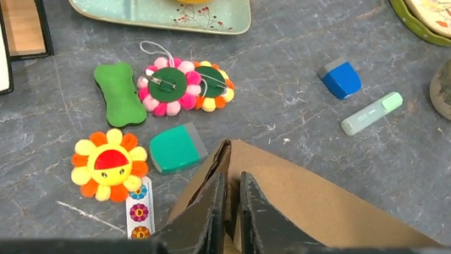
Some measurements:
- The sunflower toy located at (108,161) width? (in inches) Round it. Spell it out.
- Three inches.
- I'm trying to figure out if the sunflower toy located at (108,161) or the highlighter located at (362,118) is closer to the camera. Which?
- The sunflower toy.
- Where along the depth axis is the paper box located at (336,218), counting from the camera? (in inches) Round it. Spell it out.
- Seven inches.
